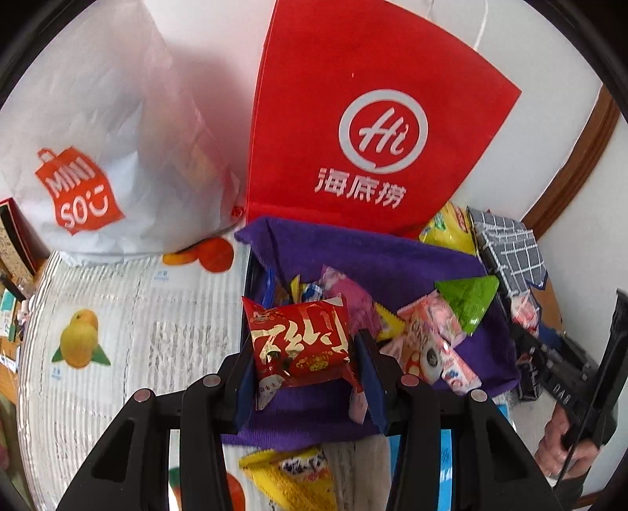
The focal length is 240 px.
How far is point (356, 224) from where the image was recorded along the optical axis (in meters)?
0.27

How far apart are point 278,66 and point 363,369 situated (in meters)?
0.20

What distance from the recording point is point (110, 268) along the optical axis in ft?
0.66

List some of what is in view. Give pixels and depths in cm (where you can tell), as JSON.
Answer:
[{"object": "white plastic bag", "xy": [102, 138]}, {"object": "purple cloth", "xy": [353, 248], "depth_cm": 27.7}, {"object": "red paper bag", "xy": [369, 117], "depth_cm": 16.6}, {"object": "yellow packet", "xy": [290, 475], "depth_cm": 12.6}]

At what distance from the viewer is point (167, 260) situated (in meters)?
0.23

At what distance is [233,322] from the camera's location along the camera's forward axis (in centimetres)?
21.2

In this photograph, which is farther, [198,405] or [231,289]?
[231,289]

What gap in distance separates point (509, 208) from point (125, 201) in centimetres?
70.1

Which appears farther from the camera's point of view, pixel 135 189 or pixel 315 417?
pixel 315 417

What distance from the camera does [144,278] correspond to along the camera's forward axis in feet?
0.69

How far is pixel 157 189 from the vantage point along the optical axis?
0.511 ft

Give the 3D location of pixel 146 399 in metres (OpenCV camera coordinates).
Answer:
(-0.056, 0.043, 0.060)

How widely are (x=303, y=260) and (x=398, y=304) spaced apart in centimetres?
12.0

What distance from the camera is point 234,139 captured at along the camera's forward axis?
0.26m

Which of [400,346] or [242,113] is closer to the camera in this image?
[400,346]

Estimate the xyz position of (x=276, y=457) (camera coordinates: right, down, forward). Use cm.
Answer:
(-2.5, 14.0, 14.3)

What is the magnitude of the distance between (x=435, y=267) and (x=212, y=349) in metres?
0.29

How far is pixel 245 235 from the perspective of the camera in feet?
0.74
